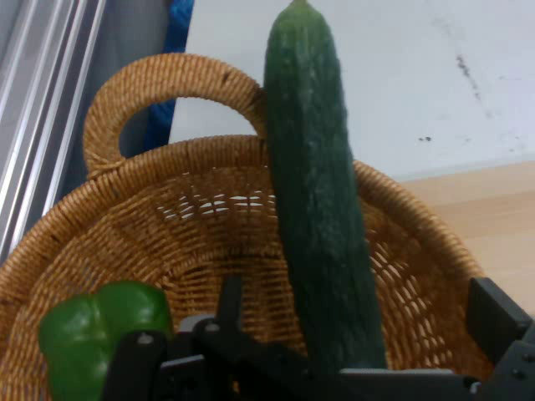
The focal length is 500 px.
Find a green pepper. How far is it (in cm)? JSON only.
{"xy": [96, 334], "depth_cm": 22.7}
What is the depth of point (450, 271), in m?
0.234
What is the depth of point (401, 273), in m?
0.269
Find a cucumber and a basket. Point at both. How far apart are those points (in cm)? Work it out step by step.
Cucumber: at (322, 208), depth ~ 21.7 cm
Basket: at (208, 241), depth ~ 31.8 cm
Difference in the image plane ~ 6.5 cm
Depth difference = 31.8 - 21.7 = 10.1 cm
Distance = sqrt(difference in the image plane**2 + depth difference**2) = sqrt(6.5**2 + 10.1**2) = 12.0 cm
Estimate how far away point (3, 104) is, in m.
0.429
